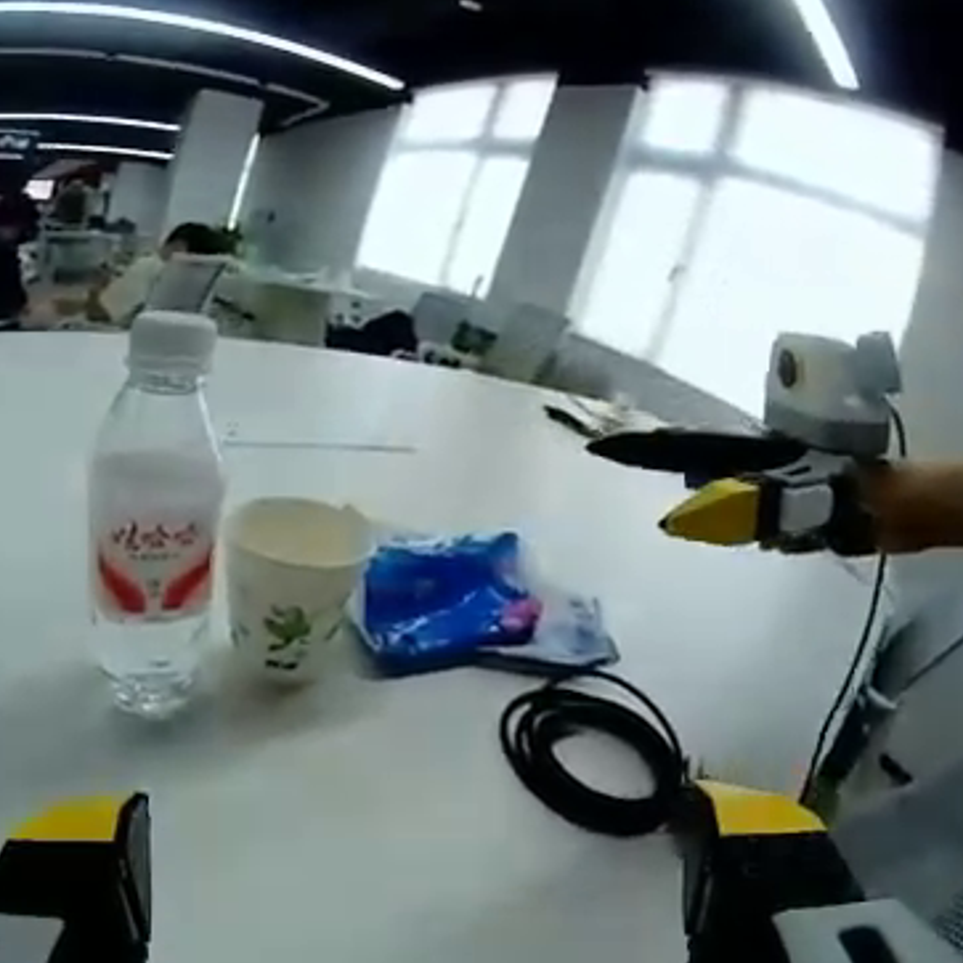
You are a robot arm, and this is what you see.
<question>Does `assert z(the blue packet at (441, 595)) >= z(the bottle at (160, 486))` pass, with z the distance along the camera's optical axis?</question>
<answer>yes</answer>
<question>Which of the cup or the blue packet at (441, 595) would a right-to-left scan of the image pass over first?</question>
<answer>the blue packet</answer>
<question>With x increasing to the right across the image, is the x-coordinate of the blue packet at (441, 595) greater than that of the bottle at (160, 486)?</question>
<answer>yes</answer>
